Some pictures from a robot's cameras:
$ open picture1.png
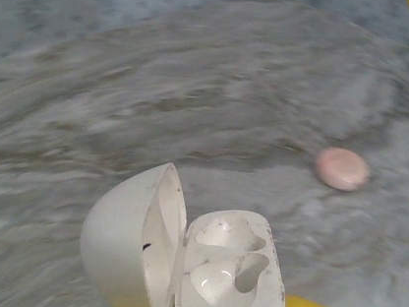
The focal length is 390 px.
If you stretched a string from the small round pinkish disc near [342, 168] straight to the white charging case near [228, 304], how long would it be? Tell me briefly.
Best guess: 31.6 cm.
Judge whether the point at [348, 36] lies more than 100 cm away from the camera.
no
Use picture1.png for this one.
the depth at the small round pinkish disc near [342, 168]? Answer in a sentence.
It's roughly 35.9 cm from the lens.
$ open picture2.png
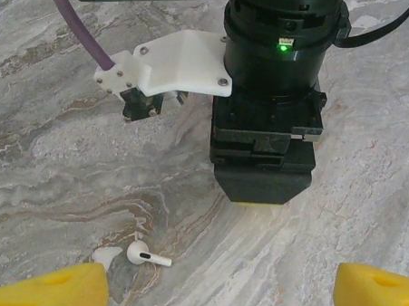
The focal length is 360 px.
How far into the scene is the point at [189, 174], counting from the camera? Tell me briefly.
29.6 cm, roughly.
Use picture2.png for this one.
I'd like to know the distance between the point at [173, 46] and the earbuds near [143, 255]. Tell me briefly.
Somewhere around 14.1 cm.
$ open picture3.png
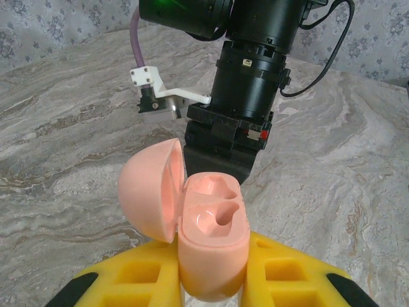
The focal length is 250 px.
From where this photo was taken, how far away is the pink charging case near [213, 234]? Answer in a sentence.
The depth is 7.1 cm.
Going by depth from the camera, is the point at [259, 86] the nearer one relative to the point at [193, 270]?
no
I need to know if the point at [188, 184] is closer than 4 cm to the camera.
no
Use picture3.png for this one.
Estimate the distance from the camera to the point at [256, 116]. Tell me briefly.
21.2 cm or so.
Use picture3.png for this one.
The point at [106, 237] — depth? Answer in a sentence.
The point at [106, 237] sits about 25.1 cm away.
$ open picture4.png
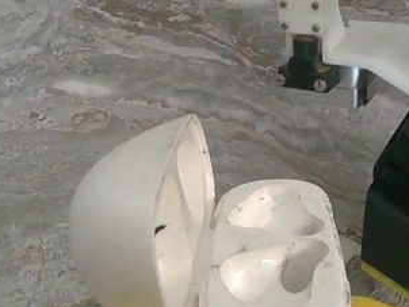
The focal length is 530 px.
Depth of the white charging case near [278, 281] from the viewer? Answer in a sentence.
It's roughly 7.6 cm from the lens.
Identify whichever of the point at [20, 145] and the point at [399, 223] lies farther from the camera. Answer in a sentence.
That's the point at [20, 145].
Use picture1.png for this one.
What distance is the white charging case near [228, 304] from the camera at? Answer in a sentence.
Its depth is about 7.0 cm.
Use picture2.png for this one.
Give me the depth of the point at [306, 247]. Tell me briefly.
Estimated at 25.9 cm.
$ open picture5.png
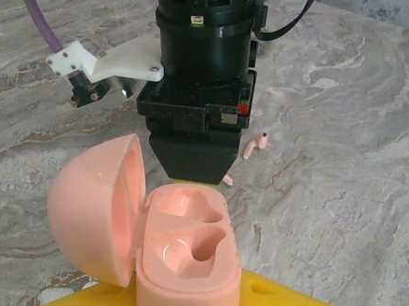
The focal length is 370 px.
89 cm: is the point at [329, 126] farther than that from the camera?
no
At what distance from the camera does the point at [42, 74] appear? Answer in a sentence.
It's 38.2 cm away.
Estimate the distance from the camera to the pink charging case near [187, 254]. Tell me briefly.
Roughly 7.6 cm.
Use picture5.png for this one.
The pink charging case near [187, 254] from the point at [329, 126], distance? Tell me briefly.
Around 33.7 cm.
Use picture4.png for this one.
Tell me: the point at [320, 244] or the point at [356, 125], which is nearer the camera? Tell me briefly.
Looks like the point at [320, 244].
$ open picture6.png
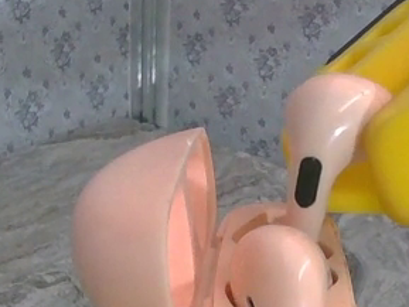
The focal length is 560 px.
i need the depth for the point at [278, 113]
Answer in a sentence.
Its depth is about 75.3 cm.
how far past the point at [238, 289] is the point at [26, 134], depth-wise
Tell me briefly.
About 63.1 cm further away.
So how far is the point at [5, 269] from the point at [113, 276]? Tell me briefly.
41.2 cm or so.
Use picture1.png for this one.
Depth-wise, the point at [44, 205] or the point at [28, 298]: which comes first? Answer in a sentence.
The point at [28, 298] is closer to the camera.
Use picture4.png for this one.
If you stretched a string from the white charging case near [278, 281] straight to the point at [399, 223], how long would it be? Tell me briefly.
~14.4 cm
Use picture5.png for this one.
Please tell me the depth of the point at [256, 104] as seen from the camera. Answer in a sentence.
Its depth is about 39.2 cm.
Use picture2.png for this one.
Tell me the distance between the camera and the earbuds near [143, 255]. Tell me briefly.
Roughly 24.7 cm from the viewpoint.
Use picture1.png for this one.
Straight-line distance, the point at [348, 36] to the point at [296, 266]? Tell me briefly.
Best guess: 49.4 cm.
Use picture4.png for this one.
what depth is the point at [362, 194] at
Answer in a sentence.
It's 30.5 cm away.
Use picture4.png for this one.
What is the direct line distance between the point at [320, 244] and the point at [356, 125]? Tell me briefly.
27.7 cm
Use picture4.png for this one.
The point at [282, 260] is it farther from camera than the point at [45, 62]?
no
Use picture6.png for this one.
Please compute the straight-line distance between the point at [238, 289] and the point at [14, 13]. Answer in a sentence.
The distance is about 63.9 cm.
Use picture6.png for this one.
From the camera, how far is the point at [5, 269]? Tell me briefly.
44.6 cm or so.
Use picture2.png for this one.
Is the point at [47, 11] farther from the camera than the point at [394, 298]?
yes
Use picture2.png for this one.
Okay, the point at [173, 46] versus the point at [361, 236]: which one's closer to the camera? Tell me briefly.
Closer: the point at [173, 46]
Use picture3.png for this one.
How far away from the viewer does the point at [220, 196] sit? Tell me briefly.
9.4 cm, roughly.
